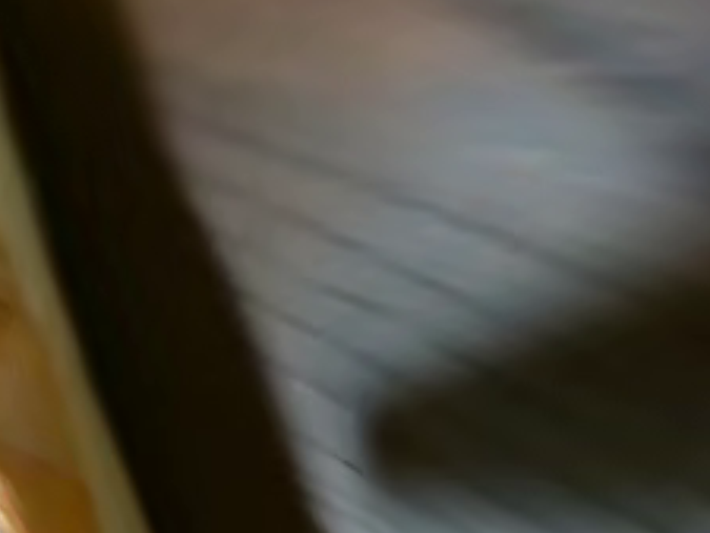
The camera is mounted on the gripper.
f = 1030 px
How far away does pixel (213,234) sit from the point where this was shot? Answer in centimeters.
I'd estimate 10.3 cm.
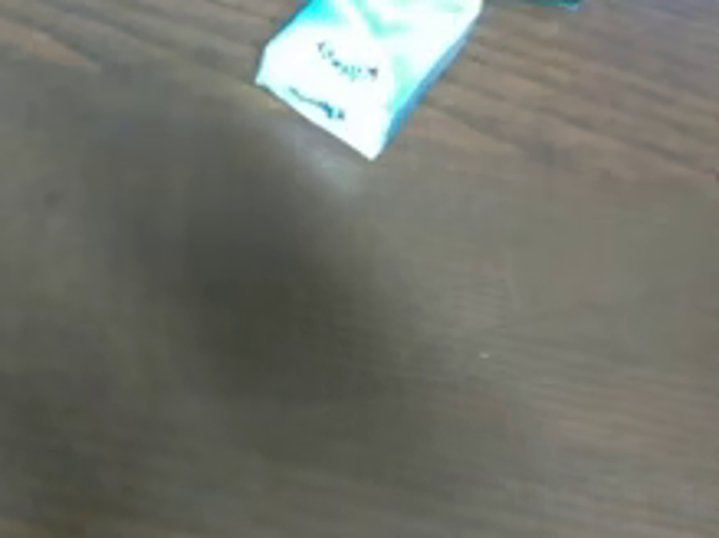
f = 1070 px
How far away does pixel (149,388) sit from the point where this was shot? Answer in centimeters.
I'd estimate 33.3 cm.
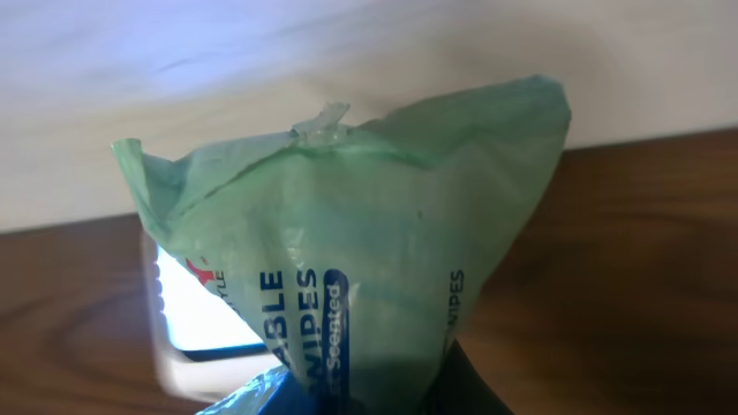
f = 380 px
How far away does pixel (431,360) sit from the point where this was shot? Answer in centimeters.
I'd estimate 6.4 cm.
